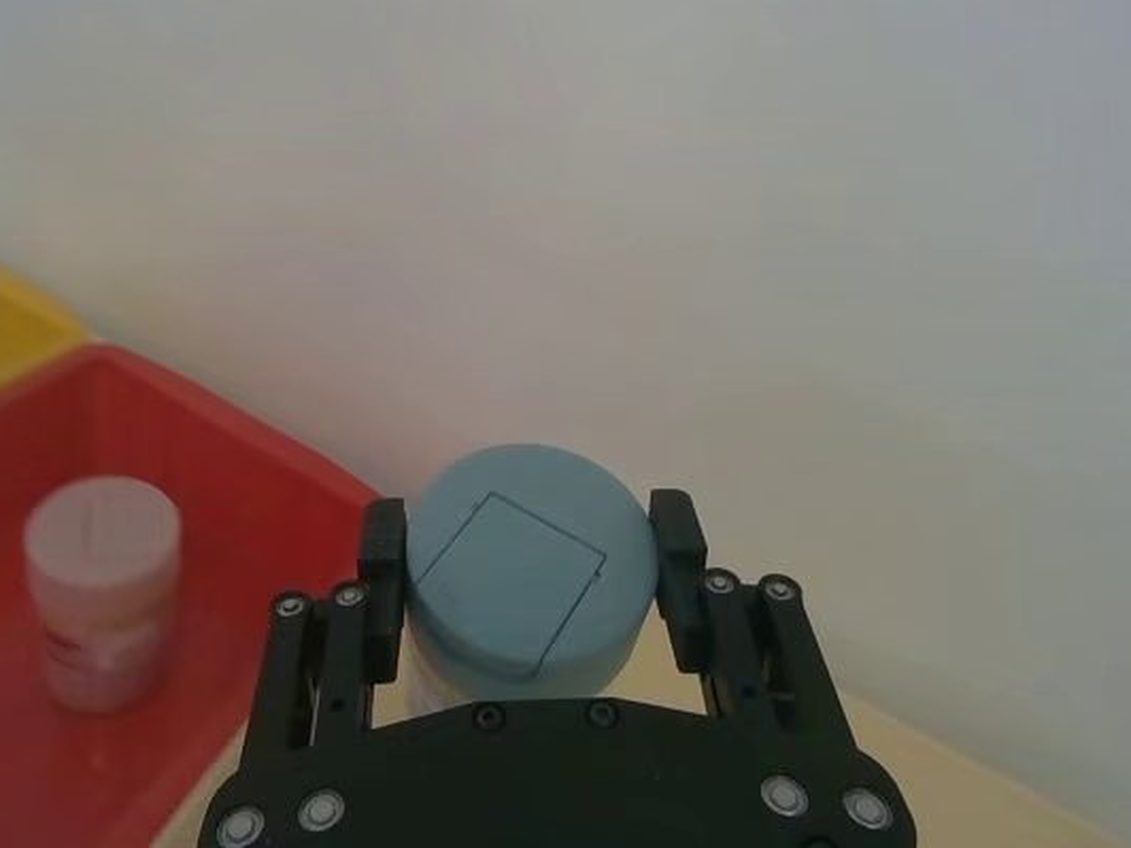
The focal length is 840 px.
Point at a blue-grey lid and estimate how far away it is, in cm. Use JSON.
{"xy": [521, 562], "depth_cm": 15.7}
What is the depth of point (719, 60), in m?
0.301
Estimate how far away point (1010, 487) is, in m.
0.319
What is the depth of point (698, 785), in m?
0.099
